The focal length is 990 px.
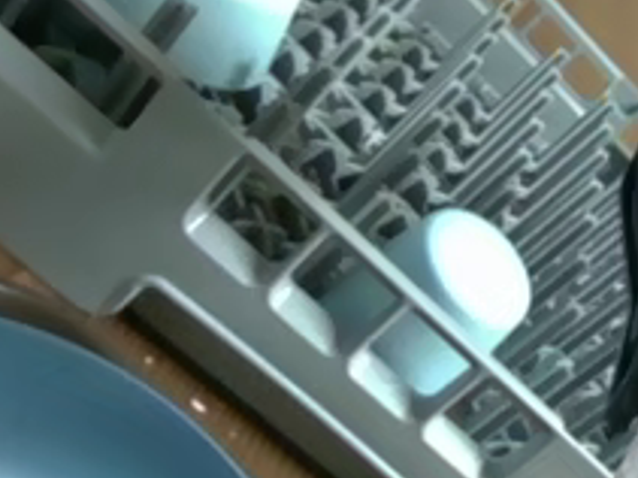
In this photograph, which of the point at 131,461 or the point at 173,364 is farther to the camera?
the point at 173,364

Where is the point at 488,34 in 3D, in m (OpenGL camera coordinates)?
(0.109, 0.129, -0.631)

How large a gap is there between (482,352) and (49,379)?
0.487 ft

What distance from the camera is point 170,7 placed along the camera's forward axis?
39.9 centimetres

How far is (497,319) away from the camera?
38.9 centimetres

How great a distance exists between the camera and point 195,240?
1.218 feet

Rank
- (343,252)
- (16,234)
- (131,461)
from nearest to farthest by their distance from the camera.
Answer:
(131,461), (343,252), (16,234)

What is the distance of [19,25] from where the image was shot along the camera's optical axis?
0.38 m

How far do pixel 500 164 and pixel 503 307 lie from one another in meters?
0.21

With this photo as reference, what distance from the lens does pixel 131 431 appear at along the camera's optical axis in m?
0.32

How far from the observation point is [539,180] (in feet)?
2.29

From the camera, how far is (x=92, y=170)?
0.37m

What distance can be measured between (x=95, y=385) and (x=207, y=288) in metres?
0.07

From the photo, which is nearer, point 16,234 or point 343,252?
point 343,252

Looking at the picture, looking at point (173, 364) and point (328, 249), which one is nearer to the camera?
point (328, 249)

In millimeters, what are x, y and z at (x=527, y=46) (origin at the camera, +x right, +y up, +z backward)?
(166, 152, -782)

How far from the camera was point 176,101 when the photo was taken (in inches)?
13.84

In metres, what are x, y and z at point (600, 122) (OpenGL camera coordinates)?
(0.222, 0.093, -0.765)

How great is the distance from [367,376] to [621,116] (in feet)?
1.59

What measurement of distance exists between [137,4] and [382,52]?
30.7cm

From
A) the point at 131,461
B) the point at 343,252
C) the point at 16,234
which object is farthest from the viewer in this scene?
the point at 16,234

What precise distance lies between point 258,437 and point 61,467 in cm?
10.8

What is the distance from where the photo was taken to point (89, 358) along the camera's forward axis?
31.1 cm
